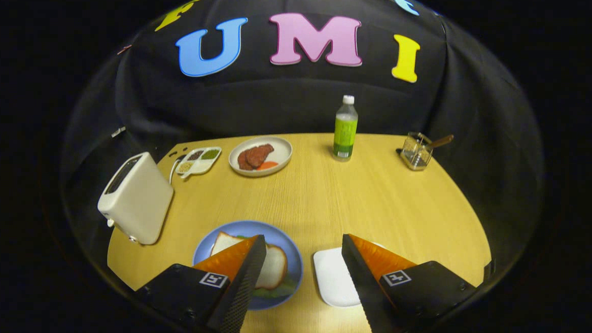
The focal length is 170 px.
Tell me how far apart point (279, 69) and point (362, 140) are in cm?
43.8

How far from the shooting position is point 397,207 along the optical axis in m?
0.31

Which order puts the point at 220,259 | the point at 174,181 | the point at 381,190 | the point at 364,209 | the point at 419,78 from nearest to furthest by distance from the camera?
the point at 220,259, the point at 364,209, the point at 381,190, the point at 174,181, the point at 419,78

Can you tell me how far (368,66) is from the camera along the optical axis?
1.592ft

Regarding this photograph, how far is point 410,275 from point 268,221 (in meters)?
0.29

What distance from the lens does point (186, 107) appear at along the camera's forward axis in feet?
1.88

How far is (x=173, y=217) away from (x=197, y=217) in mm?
77

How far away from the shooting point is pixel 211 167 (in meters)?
0.48

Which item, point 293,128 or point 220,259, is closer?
point 220,259

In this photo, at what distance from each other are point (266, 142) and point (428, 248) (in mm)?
582

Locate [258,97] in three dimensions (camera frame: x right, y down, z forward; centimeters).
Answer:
(-14.4, -30.4, 57.6)

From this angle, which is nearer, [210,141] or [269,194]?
[269,194]

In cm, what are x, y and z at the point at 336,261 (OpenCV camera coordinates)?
(6.5, 17.9, 22.8)

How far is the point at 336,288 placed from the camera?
0.18m

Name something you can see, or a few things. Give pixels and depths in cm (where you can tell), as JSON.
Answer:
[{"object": "desk", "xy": [332, 198], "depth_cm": 35.8}, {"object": "white tray", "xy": [332, 279], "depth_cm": 19.6}, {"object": "leafy greens", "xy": [276, 291], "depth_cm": 16.9}, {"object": "blue plate", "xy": [293, 255], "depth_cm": 22.8}, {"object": "toaster", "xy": [136, 198]}, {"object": "small divided dish", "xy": [198, 160], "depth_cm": 48.9}]

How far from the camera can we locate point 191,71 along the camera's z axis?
45.9 centimetres

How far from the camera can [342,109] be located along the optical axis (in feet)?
1.32

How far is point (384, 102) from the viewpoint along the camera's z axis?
587 mm
